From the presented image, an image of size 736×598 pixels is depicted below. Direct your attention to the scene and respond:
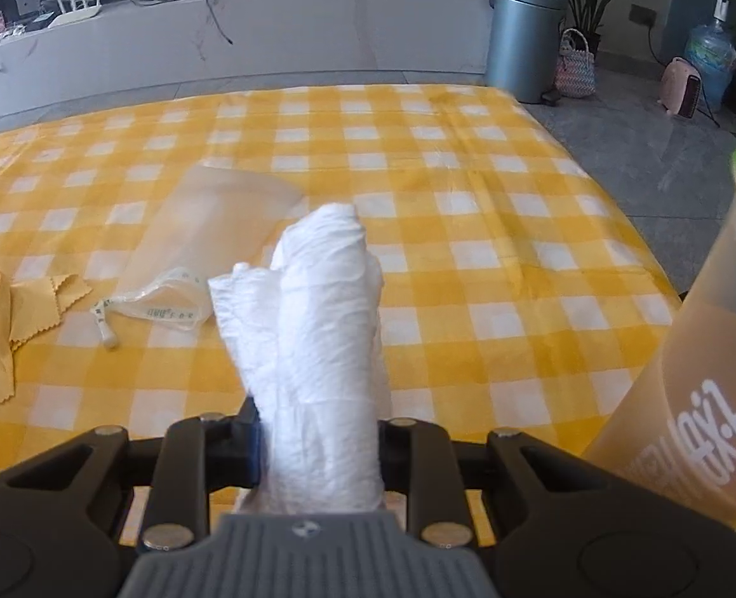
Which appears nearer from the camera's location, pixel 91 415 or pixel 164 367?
pixel 91 415

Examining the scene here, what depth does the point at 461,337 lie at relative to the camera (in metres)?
0.246

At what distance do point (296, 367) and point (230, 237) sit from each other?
0.204m

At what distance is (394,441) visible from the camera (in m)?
0.094

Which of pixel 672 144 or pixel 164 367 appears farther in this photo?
pixel 672 144

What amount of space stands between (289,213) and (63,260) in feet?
0.512

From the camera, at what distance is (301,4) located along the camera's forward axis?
122.6 cm

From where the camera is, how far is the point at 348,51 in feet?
4.477

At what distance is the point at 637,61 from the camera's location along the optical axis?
5.562 ft

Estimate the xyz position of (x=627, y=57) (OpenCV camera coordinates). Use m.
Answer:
(1.191, -1.039, 1.688)

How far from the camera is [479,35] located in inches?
53.71

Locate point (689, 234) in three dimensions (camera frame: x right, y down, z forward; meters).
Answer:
(0.810, -0.151, 0.984)

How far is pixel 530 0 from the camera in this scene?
3.653ft

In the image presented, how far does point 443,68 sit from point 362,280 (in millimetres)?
1568

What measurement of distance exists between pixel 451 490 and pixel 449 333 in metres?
0.180

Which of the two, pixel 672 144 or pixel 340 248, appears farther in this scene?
pixel 672 144

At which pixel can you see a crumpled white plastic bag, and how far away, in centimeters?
(323, 342), 8.8 centimeters

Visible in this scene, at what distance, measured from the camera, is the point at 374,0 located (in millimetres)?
1248
